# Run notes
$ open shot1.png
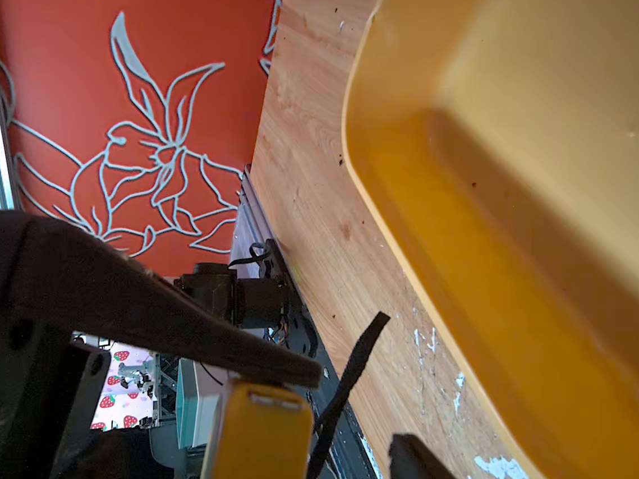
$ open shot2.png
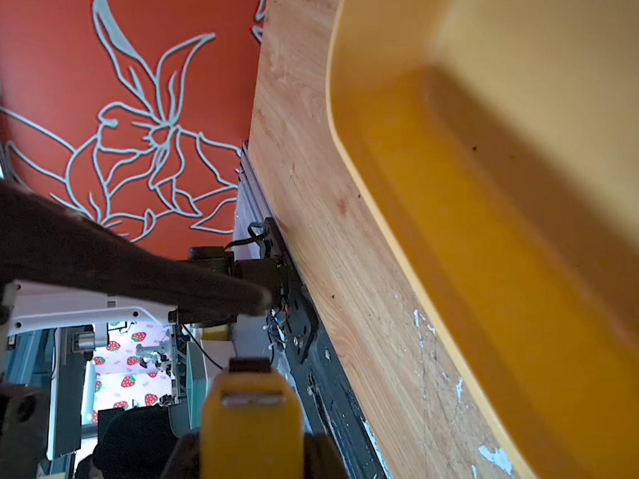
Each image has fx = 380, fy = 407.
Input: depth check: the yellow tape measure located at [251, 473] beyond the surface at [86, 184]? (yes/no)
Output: no
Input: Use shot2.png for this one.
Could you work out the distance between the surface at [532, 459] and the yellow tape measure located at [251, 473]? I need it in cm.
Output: 8.9 cm
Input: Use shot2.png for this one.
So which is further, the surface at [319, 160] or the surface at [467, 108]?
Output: the surface at [319, 160]
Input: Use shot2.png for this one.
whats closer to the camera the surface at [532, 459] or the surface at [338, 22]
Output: the surface at [532, 459]
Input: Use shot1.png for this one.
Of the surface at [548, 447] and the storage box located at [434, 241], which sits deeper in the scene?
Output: the storage box located at [434, 241]
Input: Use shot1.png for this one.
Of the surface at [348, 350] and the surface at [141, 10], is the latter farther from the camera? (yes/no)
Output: yes
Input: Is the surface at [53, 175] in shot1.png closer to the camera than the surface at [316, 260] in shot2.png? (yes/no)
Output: no
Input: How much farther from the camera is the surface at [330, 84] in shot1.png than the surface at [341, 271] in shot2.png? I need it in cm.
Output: 6.2 cm
